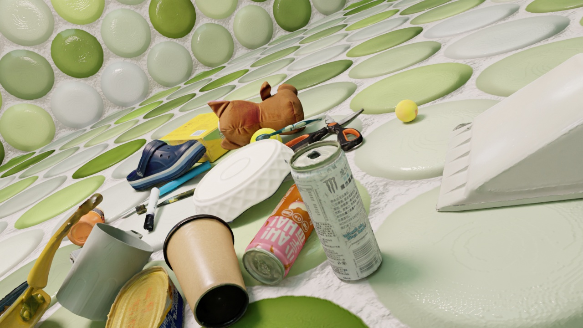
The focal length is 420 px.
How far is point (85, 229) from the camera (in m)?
0.821
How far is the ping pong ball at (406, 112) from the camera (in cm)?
76.1
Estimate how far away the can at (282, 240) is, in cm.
53.8
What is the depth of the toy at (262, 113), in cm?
91.4
